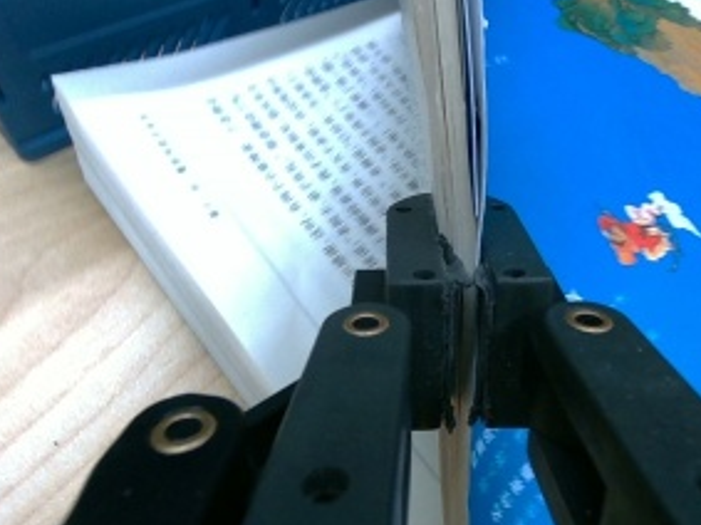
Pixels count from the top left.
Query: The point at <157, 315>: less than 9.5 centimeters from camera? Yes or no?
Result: no
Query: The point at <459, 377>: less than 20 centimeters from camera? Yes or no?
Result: yes
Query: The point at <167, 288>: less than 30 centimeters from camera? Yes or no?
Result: yes
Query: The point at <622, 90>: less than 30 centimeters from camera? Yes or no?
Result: yes
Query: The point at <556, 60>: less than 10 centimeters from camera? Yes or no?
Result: no
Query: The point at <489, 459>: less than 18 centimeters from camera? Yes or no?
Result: yes
